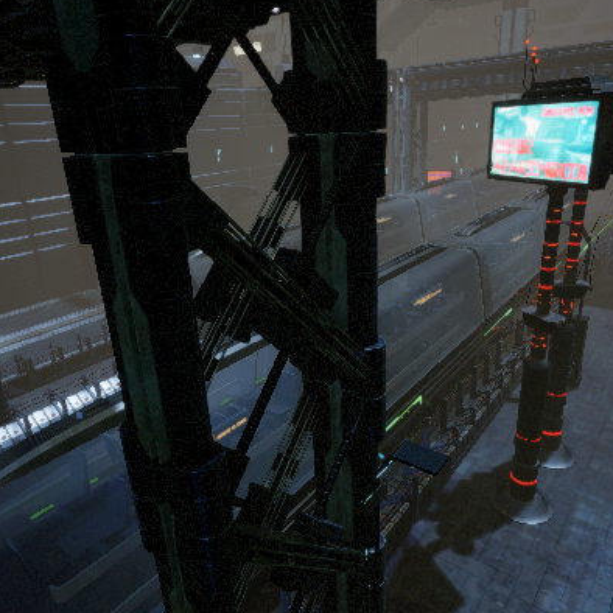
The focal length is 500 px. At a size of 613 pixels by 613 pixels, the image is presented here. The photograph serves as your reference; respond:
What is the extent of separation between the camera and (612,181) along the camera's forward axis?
70.9 metres

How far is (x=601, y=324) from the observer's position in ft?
73.4

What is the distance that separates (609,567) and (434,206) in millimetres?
23042

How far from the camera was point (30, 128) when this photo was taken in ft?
88.8

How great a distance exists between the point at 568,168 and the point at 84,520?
10306 mm

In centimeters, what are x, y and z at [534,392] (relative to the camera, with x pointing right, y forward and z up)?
(505, 1116, -191)

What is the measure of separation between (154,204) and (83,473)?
22.3 feet

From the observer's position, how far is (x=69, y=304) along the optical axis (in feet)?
94.6

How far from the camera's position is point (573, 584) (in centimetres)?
1035

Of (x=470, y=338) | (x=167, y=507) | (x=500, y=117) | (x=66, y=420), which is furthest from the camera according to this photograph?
(x=470, y=338)

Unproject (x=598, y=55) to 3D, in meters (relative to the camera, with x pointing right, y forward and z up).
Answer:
(14.84, 25.52, 12.82)

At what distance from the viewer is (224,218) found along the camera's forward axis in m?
3.64

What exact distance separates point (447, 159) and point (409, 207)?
4746 centimetres

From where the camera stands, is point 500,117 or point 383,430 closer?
point 383,430

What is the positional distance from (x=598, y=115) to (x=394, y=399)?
26.3 ft

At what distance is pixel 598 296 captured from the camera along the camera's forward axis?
84.1ft

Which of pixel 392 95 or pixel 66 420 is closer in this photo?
pixel 66 420

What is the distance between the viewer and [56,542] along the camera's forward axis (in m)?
7.98

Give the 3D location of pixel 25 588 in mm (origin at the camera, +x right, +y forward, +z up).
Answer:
(-4074, 7179, -4087)

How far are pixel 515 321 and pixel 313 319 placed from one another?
63.9 feet

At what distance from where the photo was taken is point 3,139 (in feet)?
85.8

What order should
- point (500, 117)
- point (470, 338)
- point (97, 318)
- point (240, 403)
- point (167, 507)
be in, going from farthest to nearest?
point (97, 318) > point (470, 338) > point (240, 403) > point (500, 117) > point (167, 507)

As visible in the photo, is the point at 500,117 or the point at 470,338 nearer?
the point at 500,117
